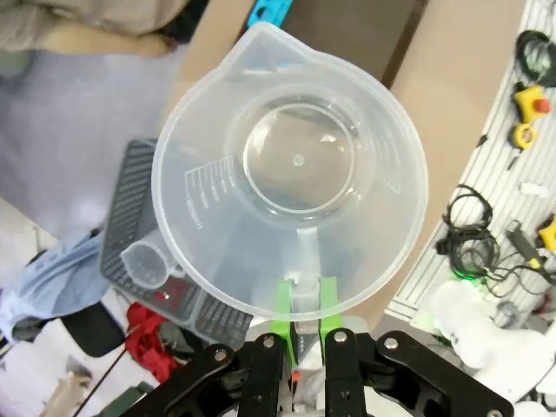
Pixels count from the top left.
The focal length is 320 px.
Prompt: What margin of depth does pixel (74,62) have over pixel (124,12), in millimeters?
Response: 988mm.

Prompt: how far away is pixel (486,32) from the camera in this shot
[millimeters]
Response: 464mm.

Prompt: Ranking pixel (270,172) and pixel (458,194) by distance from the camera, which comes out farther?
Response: Pixel (458,194).

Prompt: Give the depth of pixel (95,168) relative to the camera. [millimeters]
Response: 1634mm.

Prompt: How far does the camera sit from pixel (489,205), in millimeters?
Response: 689mm.

